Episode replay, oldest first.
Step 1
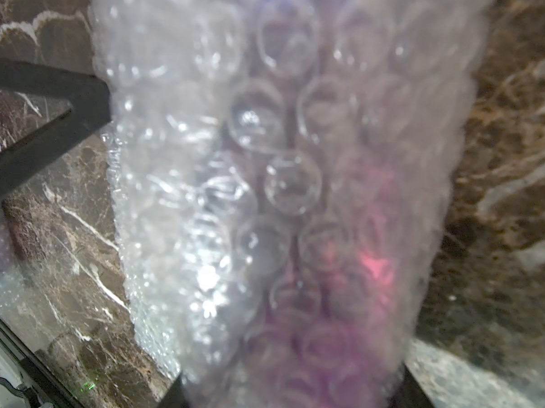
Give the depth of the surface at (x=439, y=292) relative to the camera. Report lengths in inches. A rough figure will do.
4 inches
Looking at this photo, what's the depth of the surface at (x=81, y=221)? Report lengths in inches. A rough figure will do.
9 inches
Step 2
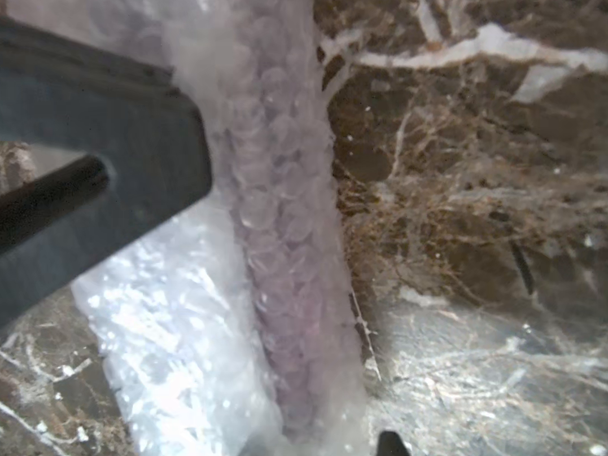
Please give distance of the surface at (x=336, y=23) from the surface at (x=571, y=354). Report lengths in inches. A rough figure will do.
5 inches
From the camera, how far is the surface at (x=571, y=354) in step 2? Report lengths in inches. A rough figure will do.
4 inches
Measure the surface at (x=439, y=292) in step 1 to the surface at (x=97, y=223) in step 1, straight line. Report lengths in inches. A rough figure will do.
8 inches
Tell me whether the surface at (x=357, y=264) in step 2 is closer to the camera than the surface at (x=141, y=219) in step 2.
No
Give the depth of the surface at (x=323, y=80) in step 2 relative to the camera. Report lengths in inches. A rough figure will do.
5 inches
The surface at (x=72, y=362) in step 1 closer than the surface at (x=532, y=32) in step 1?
No
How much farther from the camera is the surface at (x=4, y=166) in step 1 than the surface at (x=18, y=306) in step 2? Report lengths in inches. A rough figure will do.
2 inches
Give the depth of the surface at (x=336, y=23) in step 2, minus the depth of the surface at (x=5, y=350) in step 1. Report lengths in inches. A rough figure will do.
-13 inches
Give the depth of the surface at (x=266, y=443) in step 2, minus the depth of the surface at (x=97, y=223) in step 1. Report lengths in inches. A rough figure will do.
-4 inches
